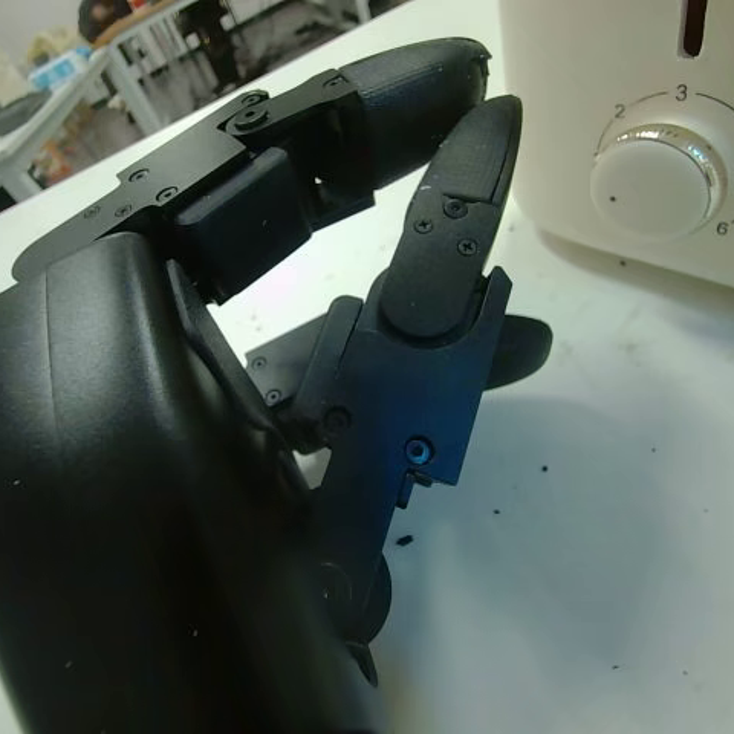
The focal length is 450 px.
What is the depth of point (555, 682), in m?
0.089
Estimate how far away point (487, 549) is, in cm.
11.0
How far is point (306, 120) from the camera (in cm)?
9.4
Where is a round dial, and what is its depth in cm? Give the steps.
Location: (659, 182)
Edge pixels: (659, 124), (659, 239)
Apparent span = 239 − 124 = 115 px
Physical span ≈ 2.6 cm
Depth = focal length × physical span ÷ apparent span = 450 × 2.6 ÷ 115 = 10.2 cm
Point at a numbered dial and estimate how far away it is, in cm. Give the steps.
Location: (679, 159)
Edge pixels: (669, 90), (686, 236)
Apparent span = √((686 − 669)² + (236 − 90)²) = 147 px
Physical span ≈ 3.3 cm
Depth = focal length × physical span ÷ apparent span = 450 × 3.3 ÷ 147 = 10.1 cm
